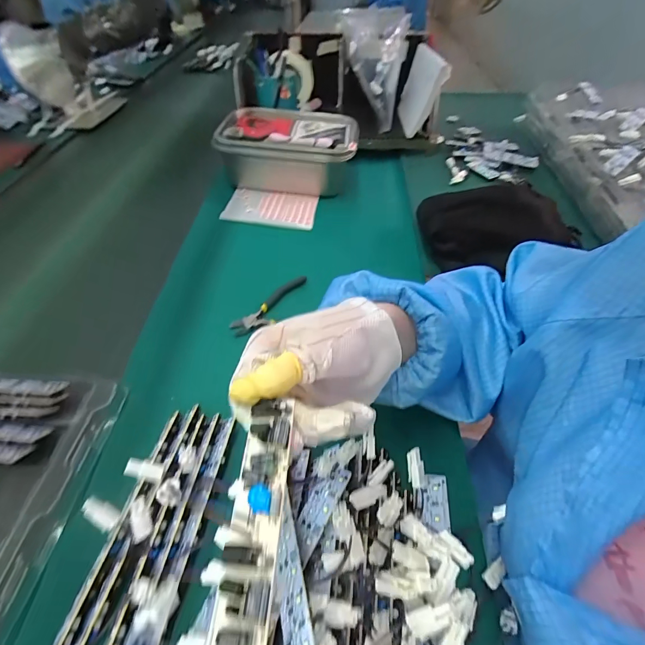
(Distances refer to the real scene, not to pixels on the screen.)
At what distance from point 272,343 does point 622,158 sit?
0.676 meters

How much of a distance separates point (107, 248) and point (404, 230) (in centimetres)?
67.6

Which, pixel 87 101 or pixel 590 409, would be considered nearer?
pixel 590 409

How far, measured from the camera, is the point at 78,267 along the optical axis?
2.792ft

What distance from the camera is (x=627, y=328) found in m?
0.237

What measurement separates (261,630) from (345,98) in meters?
0.969

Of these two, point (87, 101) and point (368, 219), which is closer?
point (368, 219)

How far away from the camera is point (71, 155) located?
0.765 meters

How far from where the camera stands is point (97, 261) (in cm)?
86.4

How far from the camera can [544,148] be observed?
739mm

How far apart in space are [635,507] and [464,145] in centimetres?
79.2

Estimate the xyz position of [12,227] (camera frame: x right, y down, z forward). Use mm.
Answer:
(-632, -194, 753)

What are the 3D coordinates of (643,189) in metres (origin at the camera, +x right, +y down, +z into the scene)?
(0.493, -0.204, 0.567)

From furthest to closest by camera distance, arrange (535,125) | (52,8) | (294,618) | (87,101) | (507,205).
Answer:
1. (52,8)
2. (87,101)
3. (535,125)
4. (507,205)
5. (294,618)

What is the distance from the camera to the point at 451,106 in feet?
2.973

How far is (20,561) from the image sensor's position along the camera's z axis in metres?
0.272

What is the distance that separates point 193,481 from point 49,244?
2.463 ft

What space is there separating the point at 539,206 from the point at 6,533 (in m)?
0.663

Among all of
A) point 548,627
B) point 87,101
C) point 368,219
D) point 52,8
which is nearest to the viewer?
point 548,627

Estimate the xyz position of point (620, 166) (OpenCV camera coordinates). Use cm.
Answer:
(46.6, -24.4, 57.8)

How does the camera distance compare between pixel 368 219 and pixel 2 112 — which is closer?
pixel 368 219

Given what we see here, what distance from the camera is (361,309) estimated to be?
241 millimetres

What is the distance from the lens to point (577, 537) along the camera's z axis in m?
0.181
